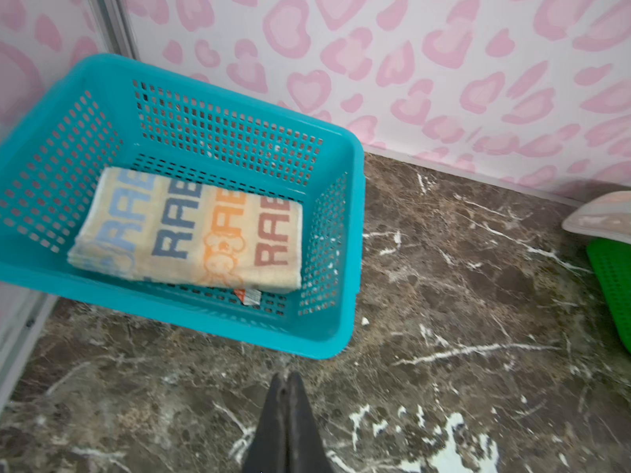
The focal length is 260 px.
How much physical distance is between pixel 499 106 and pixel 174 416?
0.608 metres

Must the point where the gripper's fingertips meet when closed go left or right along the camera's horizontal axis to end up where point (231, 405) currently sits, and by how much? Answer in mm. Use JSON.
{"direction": "left", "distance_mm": 79}

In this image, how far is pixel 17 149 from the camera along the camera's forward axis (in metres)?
0.215

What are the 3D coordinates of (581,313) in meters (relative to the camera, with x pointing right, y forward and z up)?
(0.421, 0.481, -0.116)

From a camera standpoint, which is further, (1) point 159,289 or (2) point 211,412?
(1) point 159,289

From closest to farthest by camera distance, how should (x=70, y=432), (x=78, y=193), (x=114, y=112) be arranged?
(x=70, y=432) → (x=78, y=193) → (x=114, y=112)

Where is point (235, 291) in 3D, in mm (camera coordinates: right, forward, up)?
(-101, 321, -64)

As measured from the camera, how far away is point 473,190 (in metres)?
0.536

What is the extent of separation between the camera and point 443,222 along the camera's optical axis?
0.480 m

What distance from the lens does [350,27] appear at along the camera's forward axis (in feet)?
1.205

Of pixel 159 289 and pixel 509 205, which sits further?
pixel 509 205

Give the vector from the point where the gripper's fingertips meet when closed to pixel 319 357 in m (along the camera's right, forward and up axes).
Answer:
(0.014, 0.132, -0.045)

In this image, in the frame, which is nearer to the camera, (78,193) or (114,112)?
(78,193)

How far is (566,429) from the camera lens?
1.272ft

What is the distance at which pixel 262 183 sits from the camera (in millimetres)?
401

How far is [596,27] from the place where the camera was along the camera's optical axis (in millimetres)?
375

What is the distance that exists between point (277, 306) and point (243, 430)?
127 mm

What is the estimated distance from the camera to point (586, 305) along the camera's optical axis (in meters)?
0.492

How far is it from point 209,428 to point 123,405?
0.294ft

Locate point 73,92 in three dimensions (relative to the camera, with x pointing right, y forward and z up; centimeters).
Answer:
(-26.8, 26.1, 15.0)

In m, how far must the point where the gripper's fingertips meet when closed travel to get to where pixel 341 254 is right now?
0.198

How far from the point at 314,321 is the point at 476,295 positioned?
288mm

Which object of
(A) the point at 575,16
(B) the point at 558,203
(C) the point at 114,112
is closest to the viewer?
(C) the point at 114,112

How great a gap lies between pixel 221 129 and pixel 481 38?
14.39 inches

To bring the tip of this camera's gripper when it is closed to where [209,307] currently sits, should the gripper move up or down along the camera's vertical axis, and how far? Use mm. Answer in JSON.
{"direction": "down", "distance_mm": 29}

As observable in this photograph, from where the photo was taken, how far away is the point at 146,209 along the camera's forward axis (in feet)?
1.020

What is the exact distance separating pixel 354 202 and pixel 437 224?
0.766 ft
